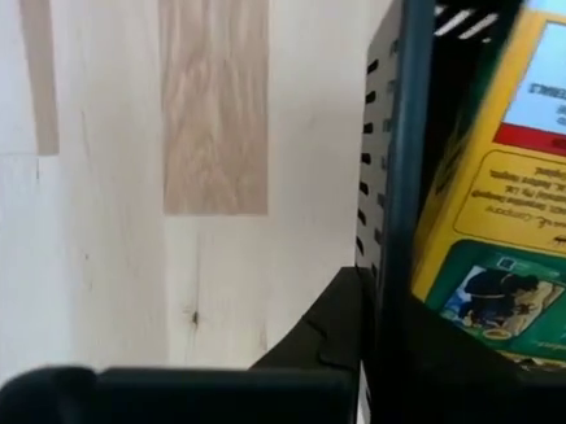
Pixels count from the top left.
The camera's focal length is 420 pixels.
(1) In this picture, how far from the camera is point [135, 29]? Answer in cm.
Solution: approx. 18.4 cm
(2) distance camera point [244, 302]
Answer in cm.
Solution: approx. 20.2 cm
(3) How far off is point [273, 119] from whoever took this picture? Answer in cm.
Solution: approx. 19.0 cm
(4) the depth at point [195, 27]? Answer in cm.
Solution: approx. 18.5 cm
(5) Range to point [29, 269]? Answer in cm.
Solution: approx. 19.8 cm
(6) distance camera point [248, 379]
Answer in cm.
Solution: approx. 3.5 cm
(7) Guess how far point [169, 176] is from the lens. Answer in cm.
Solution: approx. 19.3 cm
